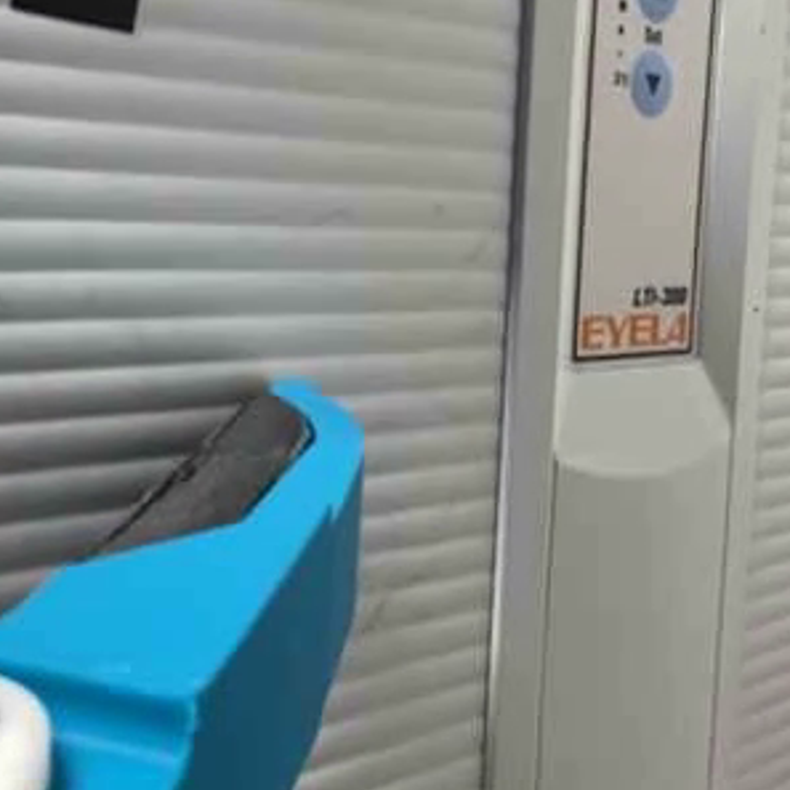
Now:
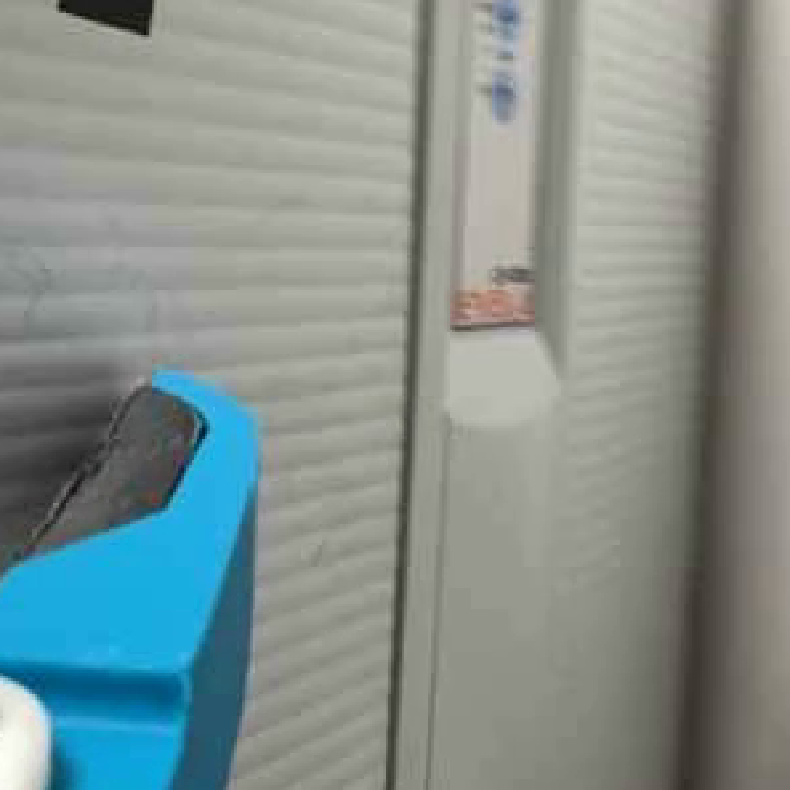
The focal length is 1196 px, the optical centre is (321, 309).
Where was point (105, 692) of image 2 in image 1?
on the gripper
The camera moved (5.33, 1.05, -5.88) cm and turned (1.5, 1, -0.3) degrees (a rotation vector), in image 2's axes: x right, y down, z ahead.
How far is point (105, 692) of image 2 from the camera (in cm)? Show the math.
Same point in image 1: it moves with the camera, so can't triangulate
Depth ≈ 7.1 cm
